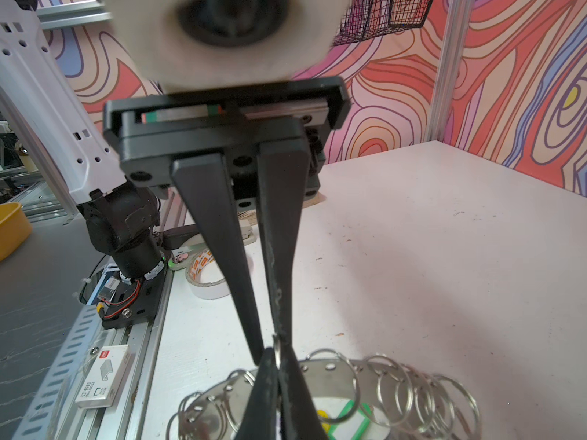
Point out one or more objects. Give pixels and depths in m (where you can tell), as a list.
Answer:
- key ring (332,375)
- staple box (102,377): 0.252 m

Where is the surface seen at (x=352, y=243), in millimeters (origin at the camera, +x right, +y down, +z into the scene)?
(96, 36, 416)

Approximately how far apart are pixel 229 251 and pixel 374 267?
313 mm

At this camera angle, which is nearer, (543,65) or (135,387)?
(135,387)

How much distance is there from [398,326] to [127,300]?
0.363 metres

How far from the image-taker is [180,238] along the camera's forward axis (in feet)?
1.297

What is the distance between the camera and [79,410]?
0.241m

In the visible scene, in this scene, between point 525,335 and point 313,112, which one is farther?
point 525,335

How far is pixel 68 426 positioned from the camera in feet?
0.756

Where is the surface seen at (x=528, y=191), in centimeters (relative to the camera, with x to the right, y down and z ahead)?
(44.0, -4.9, 49.6)

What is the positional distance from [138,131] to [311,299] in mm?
288

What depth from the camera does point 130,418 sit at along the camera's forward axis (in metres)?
0.235

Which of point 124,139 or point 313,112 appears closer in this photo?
point 124,139

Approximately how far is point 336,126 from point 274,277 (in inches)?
3.18

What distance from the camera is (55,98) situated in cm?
25.6

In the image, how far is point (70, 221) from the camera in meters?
0.549

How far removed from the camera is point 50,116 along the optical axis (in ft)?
0.834

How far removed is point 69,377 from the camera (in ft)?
0.880
